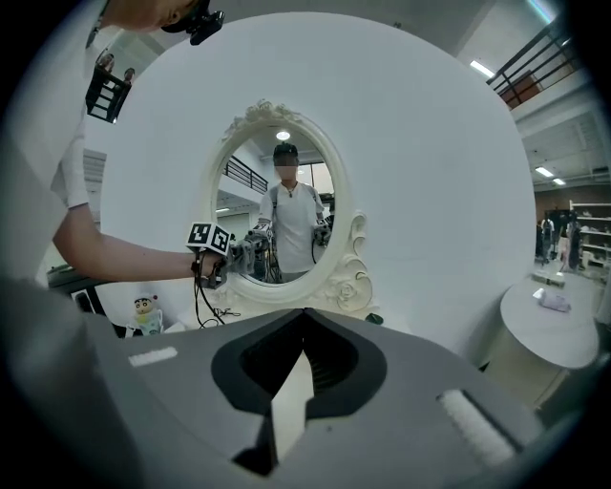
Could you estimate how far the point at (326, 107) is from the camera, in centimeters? ~37 centimeters
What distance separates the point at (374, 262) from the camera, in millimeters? ~406 millimeters
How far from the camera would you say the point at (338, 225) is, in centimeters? ~41 centimeters
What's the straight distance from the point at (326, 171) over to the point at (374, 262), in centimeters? ~31 centimeters
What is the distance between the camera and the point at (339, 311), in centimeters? ~43 centimeters
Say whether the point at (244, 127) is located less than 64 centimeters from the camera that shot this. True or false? true
